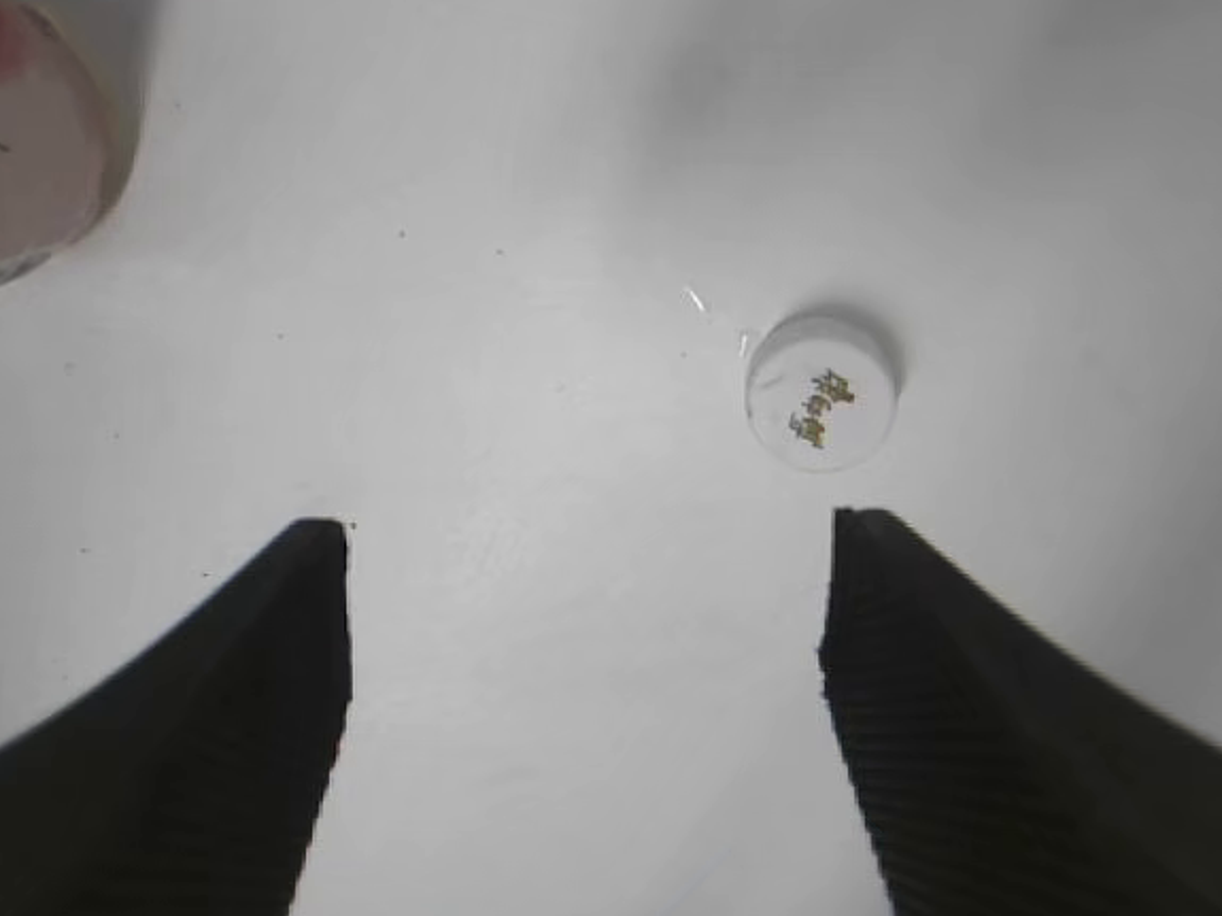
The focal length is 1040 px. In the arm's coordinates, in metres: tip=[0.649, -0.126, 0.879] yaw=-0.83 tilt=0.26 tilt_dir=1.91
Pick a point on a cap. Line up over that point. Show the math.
Cap: at (823, 396)
Going straight down, the gripper lands at: (697, 342)
Offset right in the image ≈ 0.026 m
Offset up in the image ≈ -0.006 m
Image right, in the arm's axes = (cos(yaw), sin(yaw)) = (cos(-0.83), sin(-0.83)) = (0.675, -0.738)
Image up, in the arm's axes = (-sin(yaw), cos(yaw)) = (0.738, 0.675)
Move = offset right * image right + offset up * image up = 0.026 * (0.675, -0.738) + (-0.006) * (0.738, 0.675) = (0.013, -0.023) m
Target = tip + move = (0.649, -0.126) + (0.013, -0.023) = (0.662, -0.149) m
Distance to move = sqrt(0.013^2 + (-0.023)^2) = 0.026 m
Already lined up (within 0.02 m)? 0.026 >= 0.02, so no
